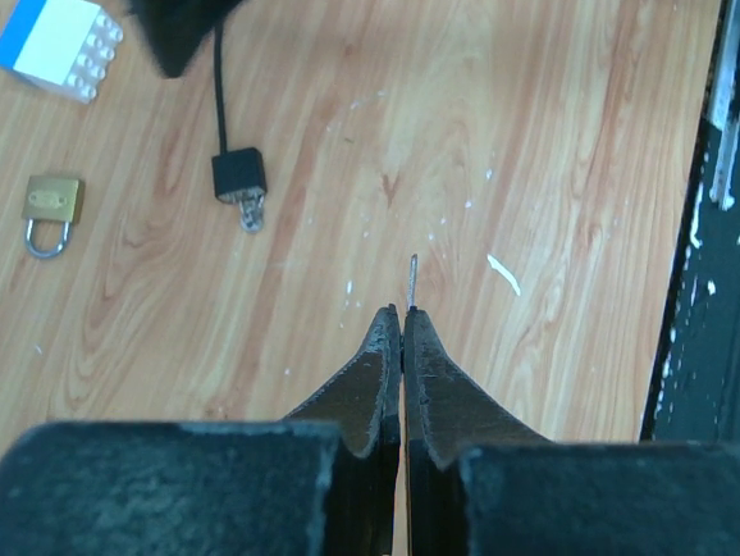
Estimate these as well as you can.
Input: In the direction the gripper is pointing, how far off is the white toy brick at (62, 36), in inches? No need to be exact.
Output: 11 in more.
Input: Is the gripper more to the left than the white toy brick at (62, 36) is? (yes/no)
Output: no
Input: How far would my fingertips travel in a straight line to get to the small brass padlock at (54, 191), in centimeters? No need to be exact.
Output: It measures 35 cm.
